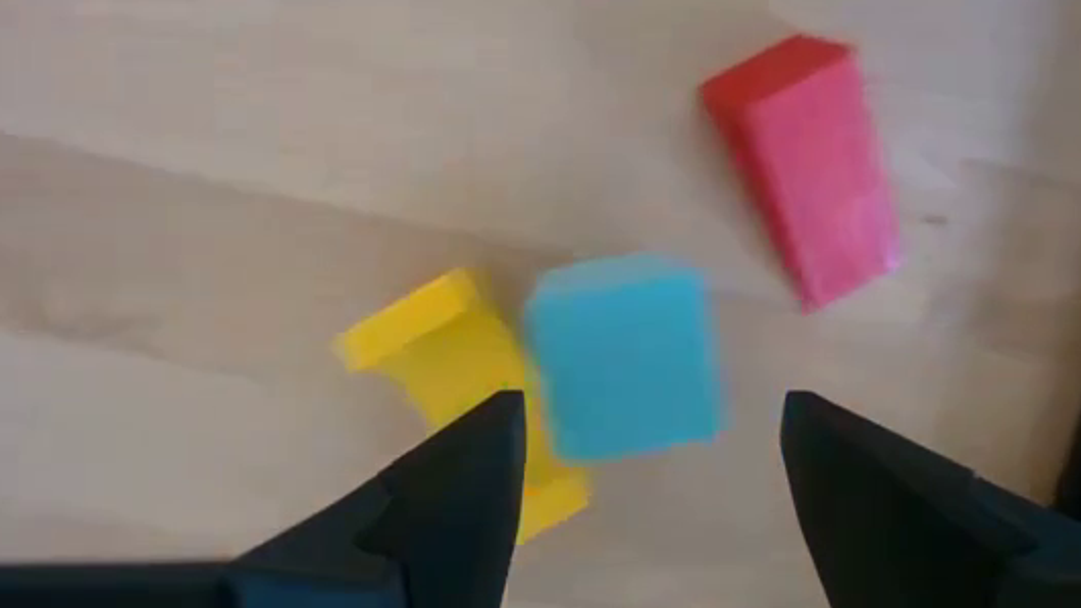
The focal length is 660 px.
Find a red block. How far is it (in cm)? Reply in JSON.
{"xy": [784, 100], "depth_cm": 14.1}
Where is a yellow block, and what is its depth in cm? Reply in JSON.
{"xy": [439, 341], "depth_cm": 13.3}
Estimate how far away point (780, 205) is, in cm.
15.2
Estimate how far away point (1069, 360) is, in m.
0.18
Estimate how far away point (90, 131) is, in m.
0.15
